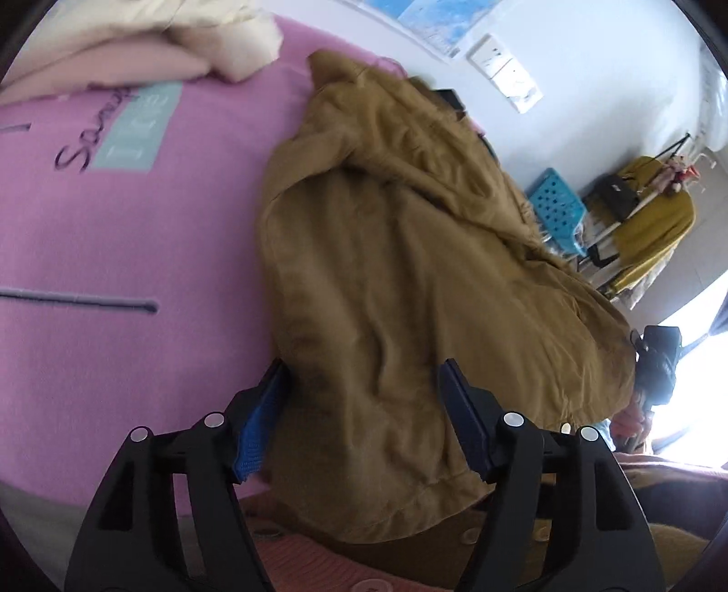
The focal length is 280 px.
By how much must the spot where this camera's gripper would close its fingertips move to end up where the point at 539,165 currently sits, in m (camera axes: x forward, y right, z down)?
(0.621, 0.595, -0.483)

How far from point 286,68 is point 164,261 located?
1.175 ft

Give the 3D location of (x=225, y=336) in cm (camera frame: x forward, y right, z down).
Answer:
(10.8, -5.9, 1.7)

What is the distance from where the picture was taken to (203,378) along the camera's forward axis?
9.4cm

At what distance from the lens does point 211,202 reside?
129 millimetres

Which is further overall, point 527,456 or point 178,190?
point 178,190

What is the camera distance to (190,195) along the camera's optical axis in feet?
0.399

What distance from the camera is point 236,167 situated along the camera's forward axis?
0.150 metres

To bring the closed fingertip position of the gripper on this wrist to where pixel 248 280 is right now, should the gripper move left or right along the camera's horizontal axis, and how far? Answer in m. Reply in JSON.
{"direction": "left", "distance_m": 0.055}

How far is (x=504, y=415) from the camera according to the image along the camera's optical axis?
68 millimetres

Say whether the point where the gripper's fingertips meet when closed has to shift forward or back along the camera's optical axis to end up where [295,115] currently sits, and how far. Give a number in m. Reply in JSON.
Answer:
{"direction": "forward", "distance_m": 0.092}

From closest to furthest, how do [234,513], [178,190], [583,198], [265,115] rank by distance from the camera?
[234,513] < [178,190] < [265,115] < [583,198]

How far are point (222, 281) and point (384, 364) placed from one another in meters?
0.083

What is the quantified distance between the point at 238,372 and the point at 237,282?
0.042 meters

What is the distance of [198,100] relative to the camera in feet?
0.520

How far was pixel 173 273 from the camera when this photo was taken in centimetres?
10.2

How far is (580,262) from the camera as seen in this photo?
3.701 feet

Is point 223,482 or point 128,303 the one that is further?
point 128,303

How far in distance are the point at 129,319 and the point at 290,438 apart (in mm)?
80

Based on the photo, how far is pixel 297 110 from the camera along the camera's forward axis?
0.758ft

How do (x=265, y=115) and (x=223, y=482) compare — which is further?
(x=265, y=115)

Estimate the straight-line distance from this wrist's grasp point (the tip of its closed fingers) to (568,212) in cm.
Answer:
97.1

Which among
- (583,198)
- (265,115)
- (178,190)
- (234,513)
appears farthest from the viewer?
(583,198)

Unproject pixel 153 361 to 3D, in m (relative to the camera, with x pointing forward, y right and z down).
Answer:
(0.083, -0.081, 0.025)

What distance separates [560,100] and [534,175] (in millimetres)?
321

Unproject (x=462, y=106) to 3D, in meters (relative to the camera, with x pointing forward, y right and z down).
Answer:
(0.447, 0.194, -0.381)
